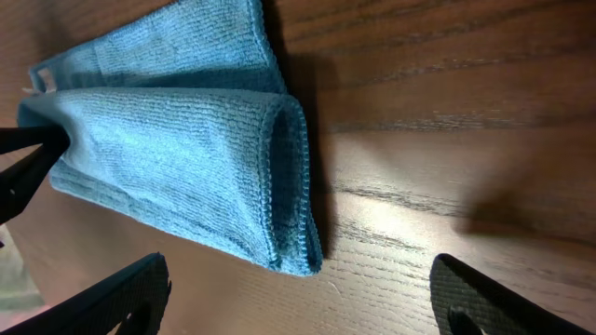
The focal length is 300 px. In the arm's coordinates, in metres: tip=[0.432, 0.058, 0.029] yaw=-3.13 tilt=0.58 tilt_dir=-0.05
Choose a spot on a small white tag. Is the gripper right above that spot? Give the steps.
Small white tag: at (44, 73)
Spot straight below the gripper: (348, 218)
Error right in the image ≈ -0.289 m
Error up in the image ≈ 0.043 m
Image right, in the arm's axes = (cos(yaw), sin(yaw)) = (cos(-3.13), sin(-3.13)) = (-1.000, -0.012)
Image up, in the arm's axes = (-sin(yaw), cos(yaw)) = (0.012, -1.000)
Move = error right × image right + error up × image up = -0.289 × (-1.000, -0.012) + 0.043 × (0.012, -1.000) = (0.290, -0.040) m
New position = tip + move = (0.432, 0.058) + (0.290, -0.040) = (0.722, 0.018) m
Length of the move = √(0.290² + (-0.040)²) = 0.293 m
Lined up (within 0.02 m)? 0.293 ≥ 0.02, so no
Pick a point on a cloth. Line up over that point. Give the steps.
Cloth: at (177, 112)
Spot straight below the gripper: (348, 218)
Error right in the image ≈ -0.075 m
Error up in the image ≈ 0.040 m
Image right, in the arm's axes = (cos(yaw), sin(yaw)) = (cos(-3.13), sin(-3.13)) = (-1.000, -0.012)
Image up, in the arm's axes = (-sin(yaw), cos(yaw)) = (0.012, -1.000)
Move = error right × image right + error up × image up = -0.075 × (-1.000, -0.012) + 0.040 × (0.012, -1.000) = (0.075, -0.039) m
New position = tip + move = (0.432, 0.058) + (0.075, -0.039) = (0.507, 0.019) m
Length of the move = √(0.075² + (-0.039)²) = 0.085 m
Already lined up (within 0.02 m)? 0.085 ≥ 0.02, so no
